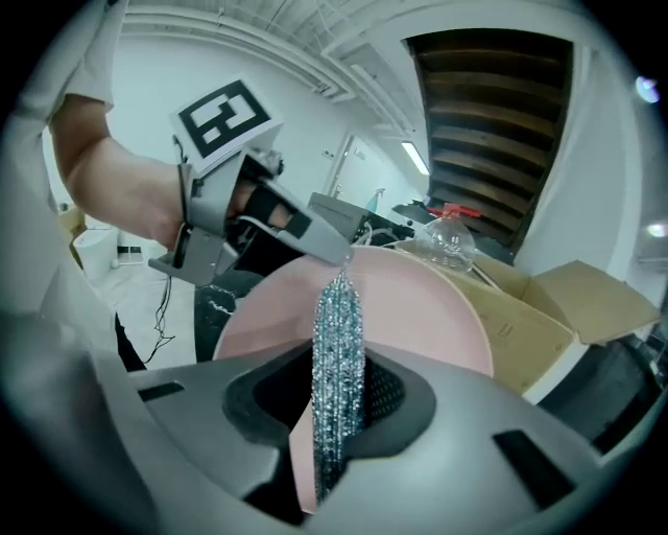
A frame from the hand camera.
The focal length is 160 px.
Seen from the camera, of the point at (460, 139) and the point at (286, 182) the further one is the point at (286, 182).
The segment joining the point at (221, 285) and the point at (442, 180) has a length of 7.6 feet.
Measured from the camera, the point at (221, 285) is 1.1 feet away.
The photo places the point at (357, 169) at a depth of 8.4 feet.
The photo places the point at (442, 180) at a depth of 5.2 feet.
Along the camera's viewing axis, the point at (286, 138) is 5.6 feet out.
